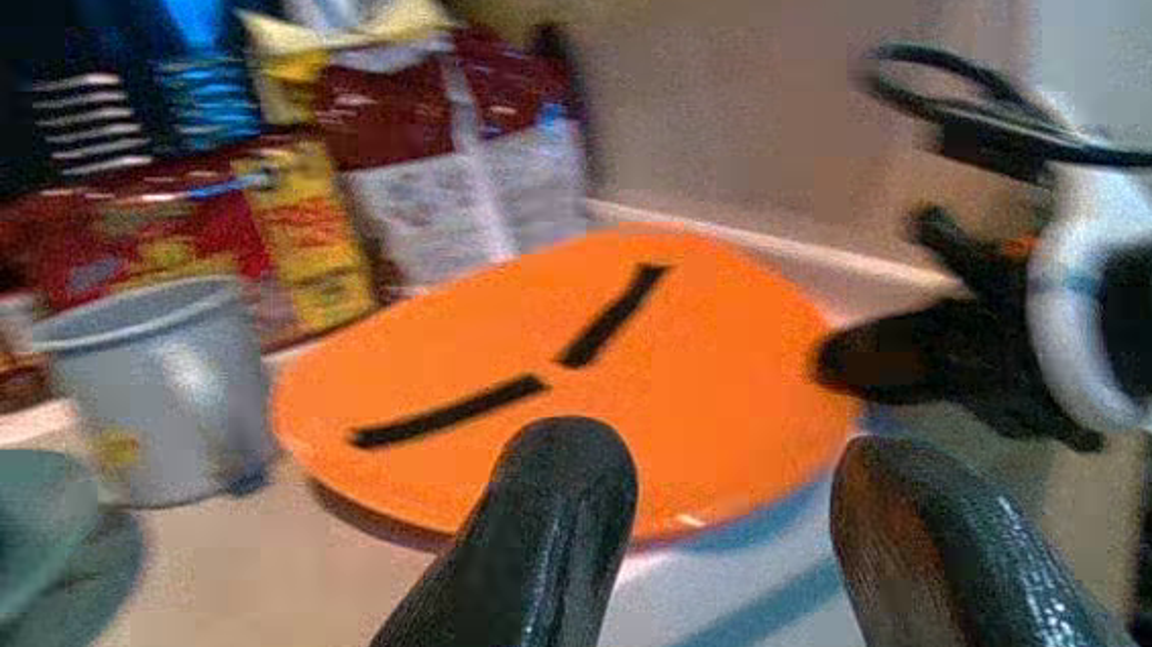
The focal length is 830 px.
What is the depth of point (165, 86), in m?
0.609
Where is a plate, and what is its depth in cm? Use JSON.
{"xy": [662, 334], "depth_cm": 37.0}
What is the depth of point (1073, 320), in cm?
22.3
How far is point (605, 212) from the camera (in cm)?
59.1
